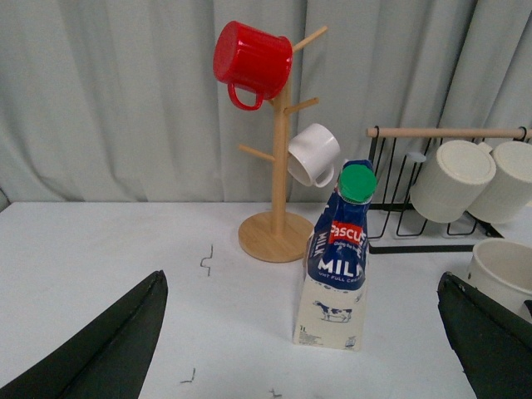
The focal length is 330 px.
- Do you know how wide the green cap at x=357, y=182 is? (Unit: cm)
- Looks like 3.0 cm.
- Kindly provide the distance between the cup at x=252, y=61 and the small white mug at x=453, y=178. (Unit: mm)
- I'd say 285 mm.
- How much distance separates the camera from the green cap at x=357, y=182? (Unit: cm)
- Looks like 27.0 cm.
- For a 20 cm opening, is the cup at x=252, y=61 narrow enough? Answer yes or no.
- yes
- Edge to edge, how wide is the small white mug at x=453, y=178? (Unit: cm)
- 7.8 cm wide.
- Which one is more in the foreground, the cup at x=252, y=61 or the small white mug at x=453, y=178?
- The cup is closer to the camera.
